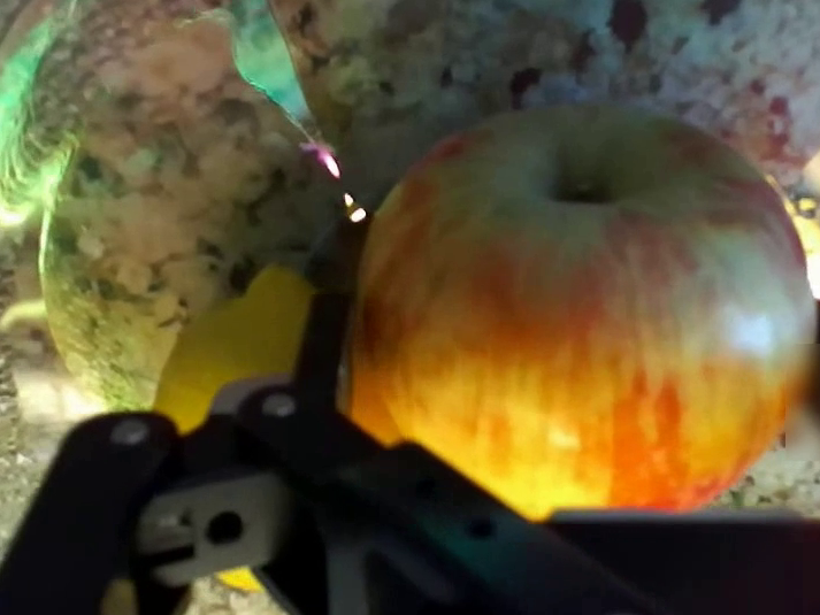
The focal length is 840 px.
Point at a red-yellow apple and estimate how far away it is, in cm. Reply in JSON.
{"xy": [583, 304], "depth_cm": 12.7}
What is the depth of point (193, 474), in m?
0.111
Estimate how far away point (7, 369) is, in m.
0.197
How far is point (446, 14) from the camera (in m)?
0.187
